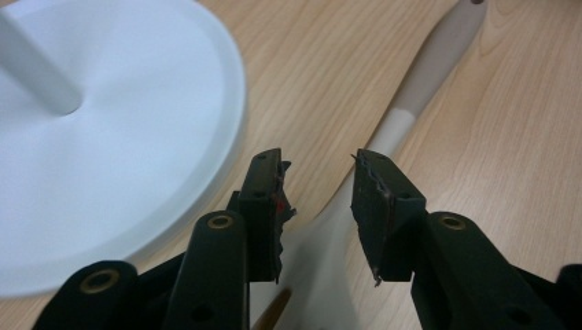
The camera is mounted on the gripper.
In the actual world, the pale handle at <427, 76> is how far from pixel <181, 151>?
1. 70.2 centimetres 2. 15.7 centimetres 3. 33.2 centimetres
2
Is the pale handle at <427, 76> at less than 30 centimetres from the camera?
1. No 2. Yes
2
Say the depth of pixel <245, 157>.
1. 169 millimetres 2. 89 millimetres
1
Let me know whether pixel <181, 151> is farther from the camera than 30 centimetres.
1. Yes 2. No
2
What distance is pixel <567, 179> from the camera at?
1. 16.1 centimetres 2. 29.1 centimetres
1
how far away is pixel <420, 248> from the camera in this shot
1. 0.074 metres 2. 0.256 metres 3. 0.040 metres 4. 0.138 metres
1
